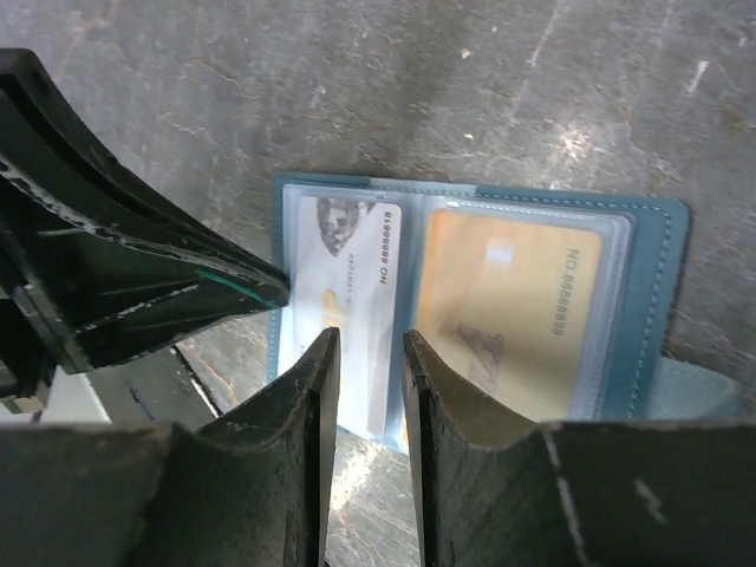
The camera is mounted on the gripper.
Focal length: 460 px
Moving straight along its axis, the tool tip reaches the level of the tan card seen at (508, 284) after 0.9 centimetres.
In camera coordinates, the thin credit card seen at (347, 236) has a depth of 17.1 centimetres.
In the photo, the tan card seen at (508, 284) is found to the right of the gripper.
